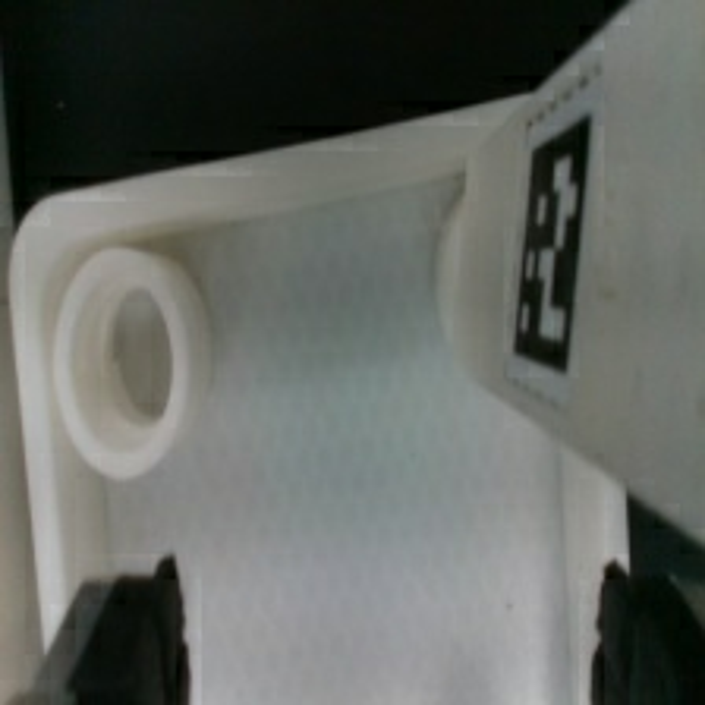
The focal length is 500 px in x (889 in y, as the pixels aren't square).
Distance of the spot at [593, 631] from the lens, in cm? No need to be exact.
16 centimeters.
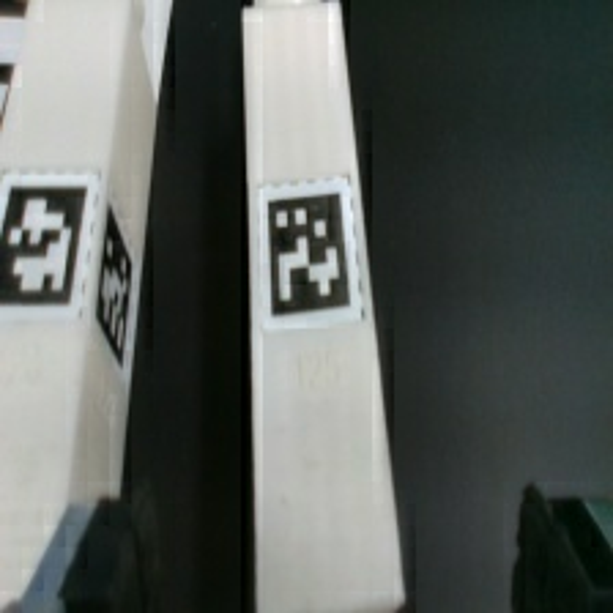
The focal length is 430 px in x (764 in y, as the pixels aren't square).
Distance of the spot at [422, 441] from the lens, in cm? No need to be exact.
13 centimeters.
